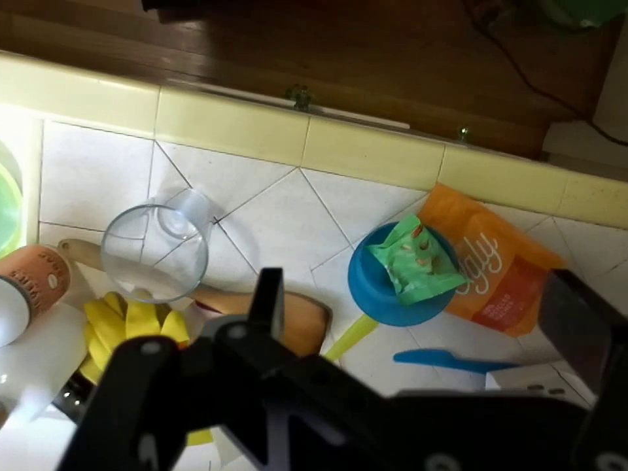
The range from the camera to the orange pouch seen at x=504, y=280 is 0.544 metres.
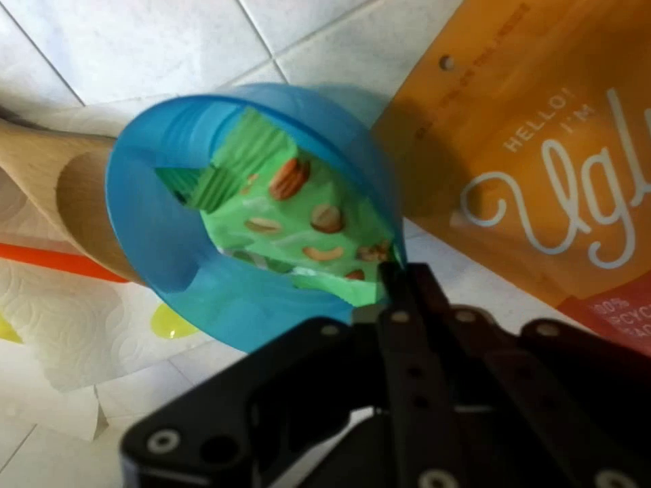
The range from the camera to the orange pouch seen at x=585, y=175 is 0.197 metres.
